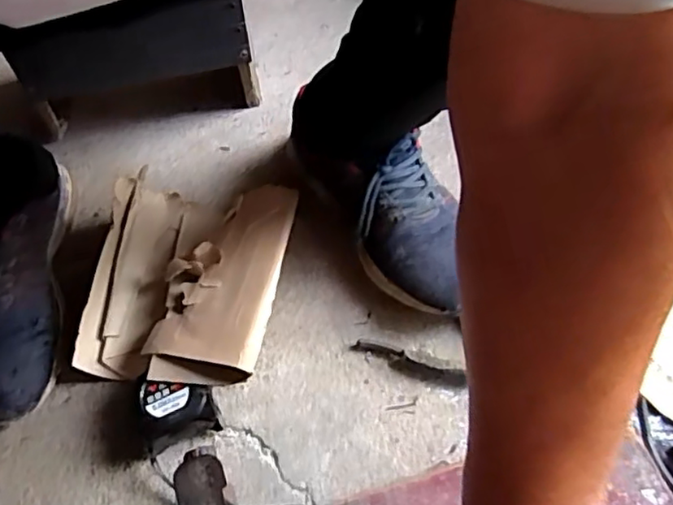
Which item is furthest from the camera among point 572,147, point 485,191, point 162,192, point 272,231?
point 162,192

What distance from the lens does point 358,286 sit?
0.60 metres

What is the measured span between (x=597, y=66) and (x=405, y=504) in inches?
14.25

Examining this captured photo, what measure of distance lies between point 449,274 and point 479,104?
31.6 centimetres

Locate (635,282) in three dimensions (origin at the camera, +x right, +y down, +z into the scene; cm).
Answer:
(10.7, 1.0, 23.1)

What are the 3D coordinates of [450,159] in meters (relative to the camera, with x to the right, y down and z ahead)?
(0.124, -0.103, 0.680)

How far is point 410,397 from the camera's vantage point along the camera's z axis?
21.39 inches

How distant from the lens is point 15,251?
53.7cm

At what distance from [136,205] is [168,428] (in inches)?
9.24

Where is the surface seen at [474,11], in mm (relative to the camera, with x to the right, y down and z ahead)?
(50, -88, 224)

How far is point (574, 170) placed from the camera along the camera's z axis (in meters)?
0.22

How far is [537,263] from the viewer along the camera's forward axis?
24.2cm

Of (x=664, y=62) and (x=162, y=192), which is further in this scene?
(x=162, y=192)

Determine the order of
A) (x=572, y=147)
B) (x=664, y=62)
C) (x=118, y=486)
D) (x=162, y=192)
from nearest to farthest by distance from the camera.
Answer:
(x=664, y=62) < (x=572, y=147) < (x=118, y=486) < (x=162, y=192)

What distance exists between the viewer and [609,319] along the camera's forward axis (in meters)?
0.24

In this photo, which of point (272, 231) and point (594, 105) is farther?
point (272, 231)

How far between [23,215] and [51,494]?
0.24m

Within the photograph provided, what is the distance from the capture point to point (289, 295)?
0.60 metres

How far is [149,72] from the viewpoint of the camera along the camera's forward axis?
2.139 feet

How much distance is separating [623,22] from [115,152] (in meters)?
0.62

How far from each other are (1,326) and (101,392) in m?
0.11

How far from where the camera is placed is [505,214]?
248 mm
